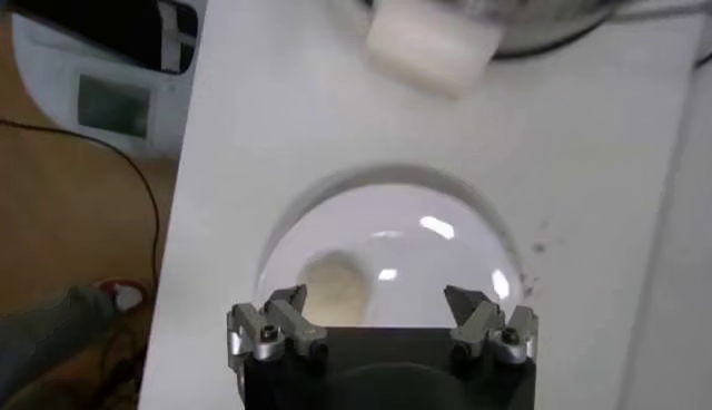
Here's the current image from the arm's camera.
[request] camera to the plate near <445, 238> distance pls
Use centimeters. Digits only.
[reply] 43.3
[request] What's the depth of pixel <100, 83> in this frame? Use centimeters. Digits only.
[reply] 87.3
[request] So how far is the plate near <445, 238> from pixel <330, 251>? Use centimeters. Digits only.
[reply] 13.6
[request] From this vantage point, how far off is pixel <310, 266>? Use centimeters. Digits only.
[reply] 41.9
